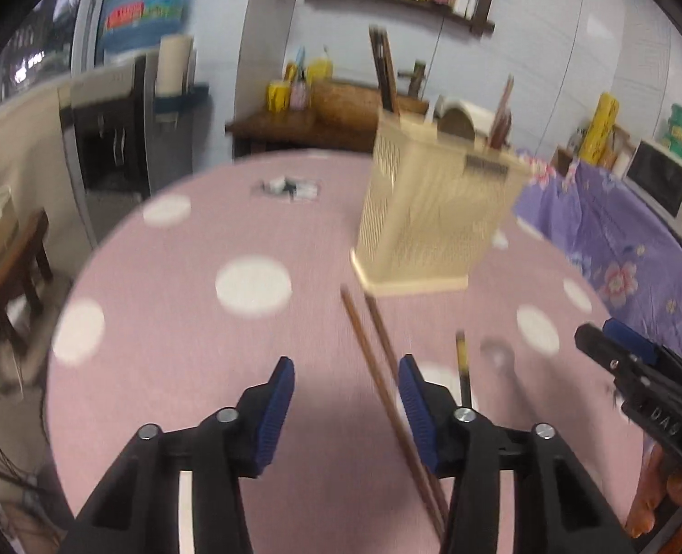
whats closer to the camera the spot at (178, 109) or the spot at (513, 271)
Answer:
The spot at (513, 271)
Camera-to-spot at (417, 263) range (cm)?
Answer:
25.4 centimetres
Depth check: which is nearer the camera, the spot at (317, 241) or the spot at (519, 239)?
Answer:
The spot at (317, 241)
